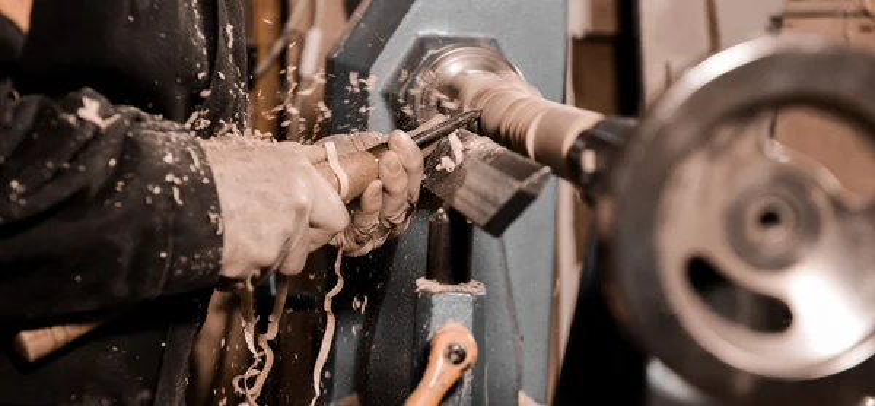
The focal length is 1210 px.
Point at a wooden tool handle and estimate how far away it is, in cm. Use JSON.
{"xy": [51, 338], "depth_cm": 102.8}
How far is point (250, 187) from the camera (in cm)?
106.5
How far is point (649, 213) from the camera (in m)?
0.772
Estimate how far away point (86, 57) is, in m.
1.092
